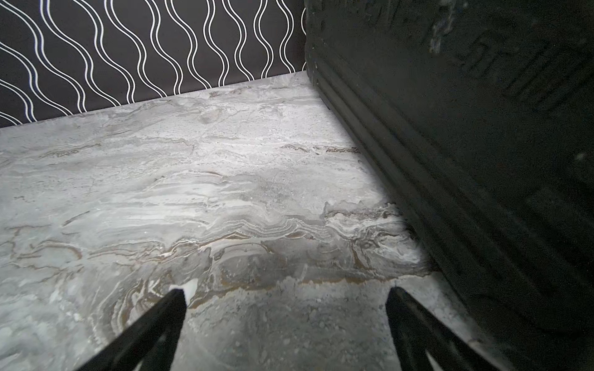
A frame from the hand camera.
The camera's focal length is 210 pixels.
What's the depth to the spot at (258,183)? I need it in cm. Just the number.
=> 21.4
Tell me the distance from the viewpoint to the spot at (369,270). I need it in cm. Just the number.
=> 15.8
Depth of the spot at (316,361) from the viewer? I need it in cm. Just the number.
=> 12.7
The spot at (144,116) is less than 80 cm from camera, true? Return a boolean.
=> true
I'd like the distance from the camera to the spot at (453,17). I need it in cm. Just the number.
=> 9.3
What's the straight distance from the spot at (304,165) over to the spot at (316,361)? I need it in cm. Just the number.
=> 15.4
